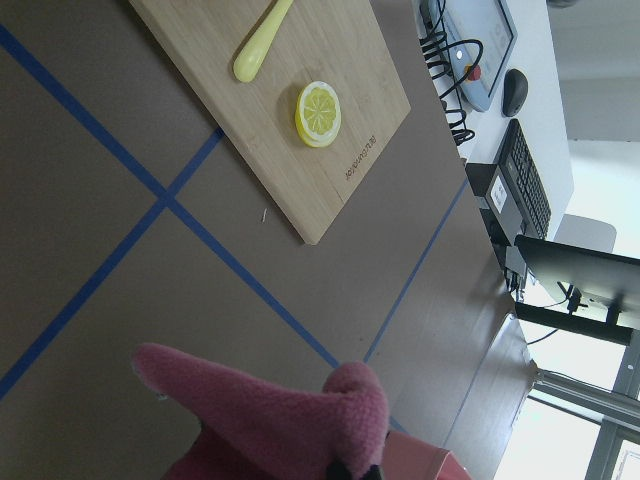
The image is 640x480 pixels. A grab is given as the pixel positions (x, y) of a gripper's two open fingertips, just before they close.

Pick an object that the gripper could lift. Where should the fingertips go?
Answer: [[309, 70], [311, 157]]

